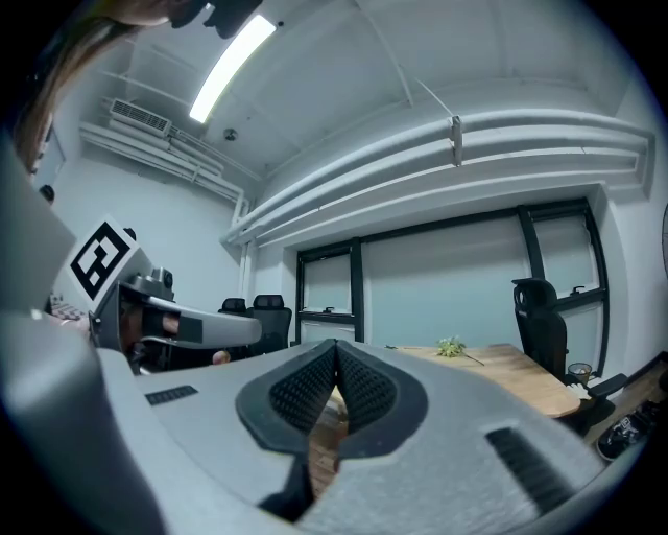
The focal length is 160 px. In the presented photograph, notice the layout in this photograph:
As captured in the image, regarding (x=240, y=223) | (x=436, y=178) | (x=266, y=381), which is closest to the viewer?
(x=266, y=381)

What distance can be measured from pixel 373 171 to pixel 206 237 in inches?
99.37

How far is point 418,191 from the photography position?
1170 millimetres

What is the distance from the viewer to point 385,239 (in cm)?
162.7

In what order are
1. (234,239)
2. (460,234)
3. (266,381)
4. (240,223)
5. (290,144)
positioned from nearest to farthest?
1. (266,381)
2. (460,234)
3. (240,223)
4. (290,144)
5. (234,239)

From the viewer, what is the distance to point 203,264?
196.5cm

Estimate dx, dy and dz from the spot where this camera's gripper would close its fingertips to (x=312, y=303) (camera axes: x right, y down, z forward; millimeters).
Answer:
(-299, 496, 1936)

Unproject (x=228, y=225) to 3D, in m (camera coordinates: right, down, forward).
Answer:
(-1.854, -0.642, 2.364)

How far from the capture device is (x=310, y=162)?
1929 millimetres

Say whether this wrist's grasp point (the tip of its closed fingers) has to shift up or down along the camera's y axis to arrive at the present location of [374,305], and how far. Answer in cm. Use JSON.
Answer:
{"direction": "down", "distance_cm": 39.8}

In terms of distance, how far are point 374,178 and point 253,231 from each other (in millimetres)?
1688

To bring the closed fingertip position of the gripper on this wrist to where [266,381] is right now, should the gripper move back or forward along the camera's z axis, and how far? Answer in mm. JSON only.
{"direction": "back", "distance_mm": 56}

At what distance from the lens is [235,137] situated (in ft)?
4.671

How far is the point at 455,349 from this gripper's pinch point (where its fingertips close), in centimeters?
104.1

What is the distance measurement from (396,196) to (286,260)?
152.5 centimetres

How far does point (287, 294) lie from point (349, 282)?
0.834 metres

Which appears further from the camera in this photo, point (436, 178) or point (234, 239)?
point (234, 239)

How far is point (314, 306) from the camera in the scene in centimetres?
201.5

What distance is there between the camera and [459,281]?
1.151 meters

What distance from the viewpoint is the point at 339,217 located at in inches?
63.17

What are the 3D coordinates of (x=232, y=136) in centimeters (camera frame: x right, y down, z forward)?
(-125.7, -153.5, 139.5)

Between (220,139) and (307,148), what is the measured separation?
1.364 m

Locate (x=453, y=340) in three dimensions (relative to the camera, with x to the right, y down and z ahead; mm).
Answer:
(716, 472, 764)

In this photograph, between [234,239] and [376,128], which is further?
[234,239]

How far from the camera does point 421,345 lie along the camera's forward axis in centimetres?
123.9

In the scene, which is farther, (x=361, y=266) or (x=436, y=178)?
(x=361, y=266)

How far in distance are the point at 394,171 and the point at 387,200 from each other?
340 millimetres
